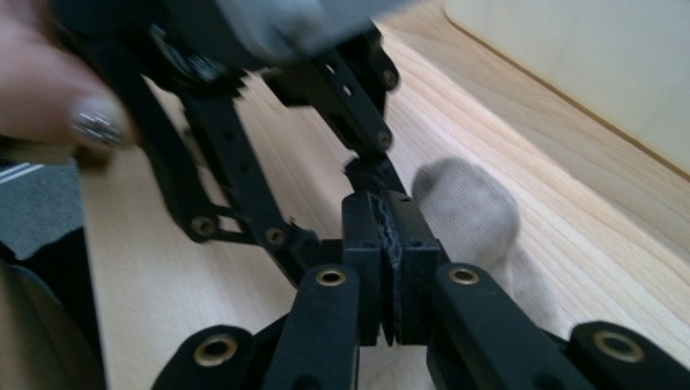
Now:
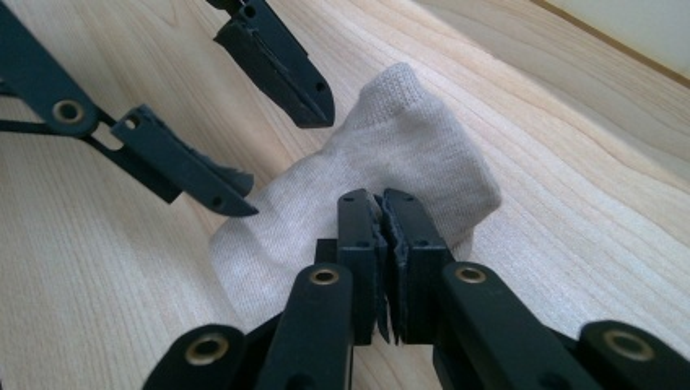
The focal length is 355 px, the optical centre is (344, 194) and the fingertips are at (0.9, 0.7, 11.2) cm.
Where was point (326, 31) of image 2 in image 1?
[415, 132]
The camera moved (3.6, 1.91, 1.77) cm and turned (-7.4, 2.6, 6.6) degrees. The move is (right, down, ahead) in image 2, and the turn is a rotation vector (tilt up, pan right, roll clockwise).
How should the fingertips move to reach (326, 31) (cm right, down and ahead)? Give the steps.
Same point in image 1: (415, 132)
Lens distortion: small
With the camera's turn undone = (415, 132) rotated by (7.4, -2.6, -6.6) degrees = (390, 77)
Parallax in x = 390 - 326 = 64 px
Pixels from centre = 390 - 344 = 46 px
Depth = (focal length · move right - pixels from centre · move ahead) / parallax = (355 · 3.6 - 46 · 1.77) / 64 = (1278 - 81.42) / 64 = 1196.58 / 64 = 18.7 cm
Right of the camera = (x - centre x) · depth / focal length = (326 - 344) · 18.7 / 355 = -0.9 cm
Down from the camera = (y - centre y) · depth / focal length = (31 - 194) · 18.7 / 355 = -8.6 cm
Offset = (right, down, depth) - fingertips = (-0.9, -8.6, 18.7) - (0.9, 0.7, 11.2) = (-1.8, -9.3, 7.5) cm
Between the fingers? no
